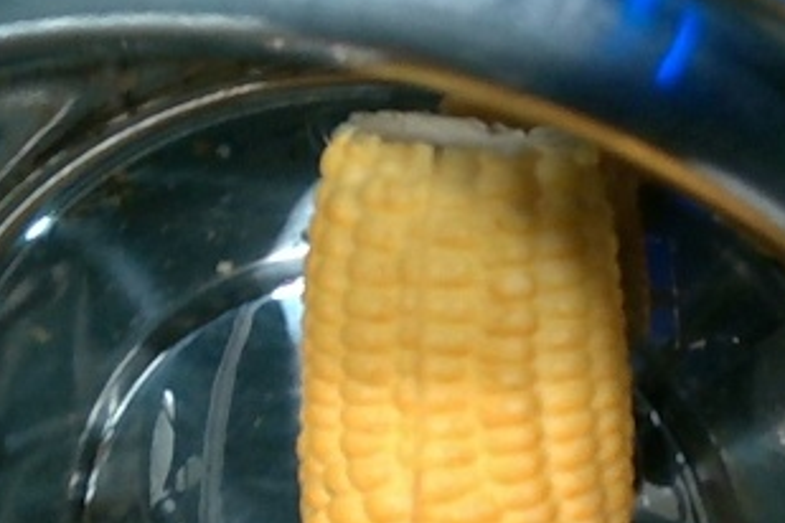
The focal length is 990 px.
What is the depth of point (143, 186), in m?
0.172
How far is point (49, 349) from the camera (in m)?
0.191
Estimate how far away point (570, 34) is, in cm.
9.5
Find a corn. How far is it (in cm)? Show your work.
Location: (468, 481)
Edge pixels: (303, 516), (628, 516)
Size in the image = 628 − 303 = 325 px
Physical size ≈ 4.3 cm
Depth = focal length × physical size / size in the image = 990 × 4.3 / 325 = 13.1 cm
